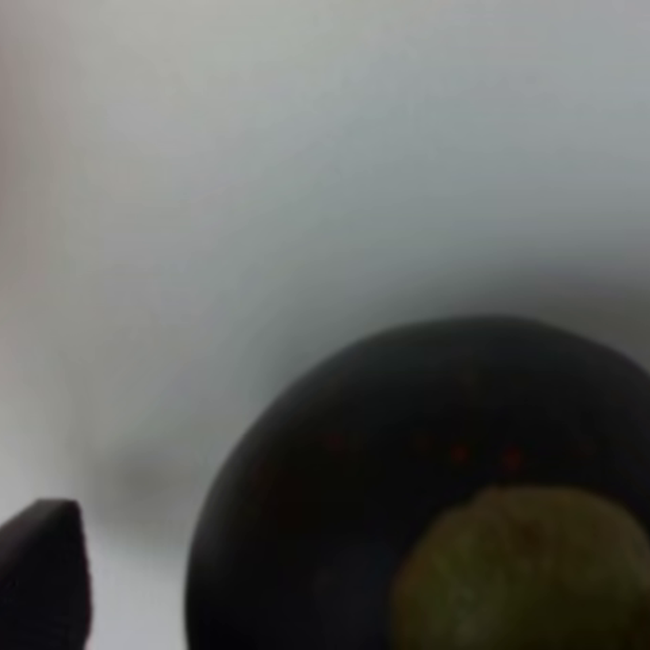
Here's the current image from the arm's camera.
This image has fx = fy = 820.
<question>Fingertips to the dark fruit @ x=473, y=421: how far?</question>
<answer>3.6 cm</answer>
